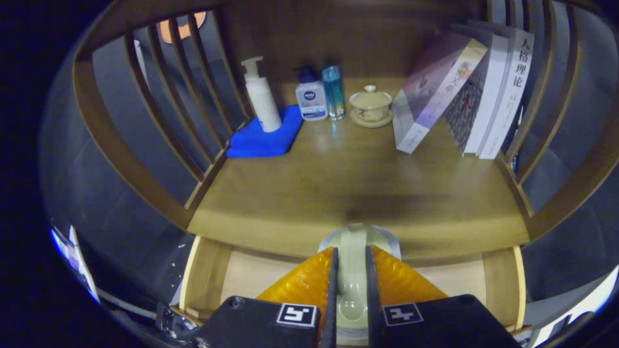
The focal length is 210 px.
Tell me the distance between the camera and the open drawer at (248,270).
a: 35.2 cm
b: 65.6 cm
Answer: a
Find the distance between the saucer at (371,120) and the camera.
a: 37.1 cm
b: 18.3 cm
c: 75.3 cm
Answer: a
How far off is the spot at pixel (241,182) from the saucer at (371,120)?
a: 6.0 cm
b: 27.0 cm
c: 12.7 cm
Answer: b
